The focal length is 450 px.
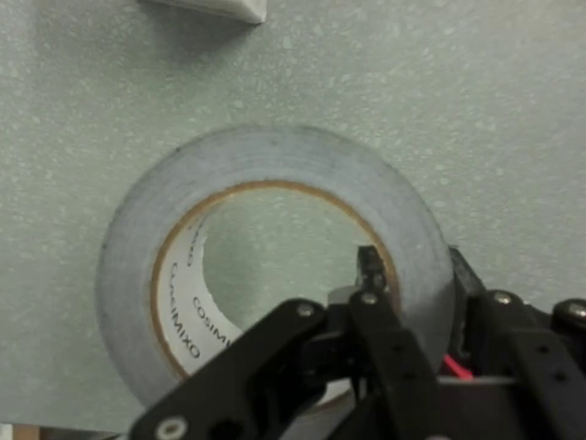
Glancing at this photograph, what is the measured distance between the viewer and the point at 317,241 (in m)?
0.335

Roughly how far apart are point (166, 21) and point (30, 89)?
0.106 m

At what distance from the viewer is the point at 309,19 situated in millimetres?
290

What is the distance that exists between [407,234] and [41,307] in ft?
1.101

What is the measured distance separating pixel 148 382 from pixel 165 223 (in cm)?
5.6

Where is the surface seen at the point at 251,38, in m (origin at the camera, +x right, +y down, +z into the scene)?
(-0.027, -0.119, 0.297)

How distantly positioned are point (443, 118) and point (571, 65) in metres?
0.090

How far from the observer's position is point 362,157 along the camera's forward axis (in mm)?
142

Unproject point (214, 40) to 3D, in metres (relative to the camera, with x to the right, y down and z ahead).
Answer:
(-0.051, -0.118, 0.299)

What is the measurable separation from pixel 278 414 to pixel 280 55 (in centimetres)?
24.4

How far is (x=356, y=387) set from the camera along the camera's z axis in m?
0.105

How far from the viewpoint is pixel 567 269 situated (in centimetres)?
33.1

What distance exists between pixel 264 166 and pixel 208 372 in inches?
2.65

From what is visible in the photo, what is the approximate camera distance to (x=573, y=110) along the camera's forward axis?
295 millimetres

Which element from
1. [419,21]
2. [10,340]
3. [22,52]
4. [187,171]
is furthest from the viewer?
[10,340]

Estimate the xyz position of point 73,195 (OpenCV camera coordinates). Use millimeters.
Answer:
(-160, -18, 341)

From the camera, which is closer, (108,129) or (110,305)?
(110,305)

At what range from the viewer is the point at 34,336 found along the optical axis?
0.382 m

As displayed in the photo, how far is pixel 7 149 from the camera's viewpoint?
1.097ft

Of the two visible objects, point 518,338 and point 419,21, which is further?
point 419,21

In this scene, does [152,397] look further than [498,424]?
Yes

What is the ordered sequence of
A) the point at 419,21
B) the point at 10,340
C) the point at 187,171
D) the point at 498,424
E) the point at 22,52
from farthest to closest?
the point at 10,340
the point at 22,52
the point at 419,21
the point at 187,171
the point at 498,424

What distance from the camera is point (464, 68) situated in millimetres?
291
